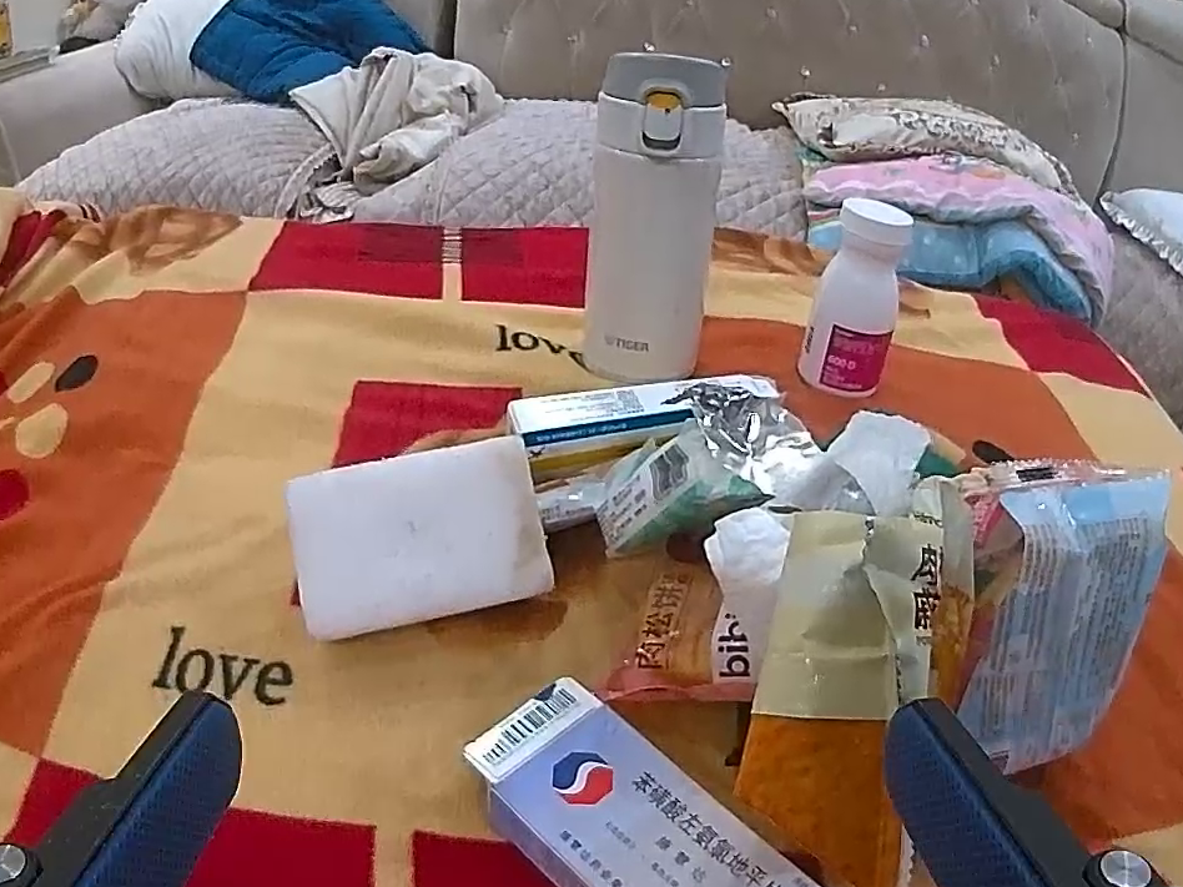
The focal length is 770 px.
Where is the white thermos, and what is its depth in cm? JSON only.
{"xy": [648, 218], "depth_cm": 35.1}
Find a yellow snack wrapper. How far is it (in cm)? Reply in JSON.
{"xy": [836, 665], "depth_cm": 16.0}
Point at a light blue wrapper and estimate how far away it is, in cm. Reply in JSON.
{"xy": [1060, 606], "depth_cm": 19.8}
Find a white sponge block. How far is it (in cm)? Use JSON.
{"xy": [414, 534], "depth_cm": 25.6}
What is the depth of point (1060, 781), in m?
0.228
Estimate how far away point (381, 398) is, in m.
0.384
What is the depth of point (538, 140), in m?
1.096
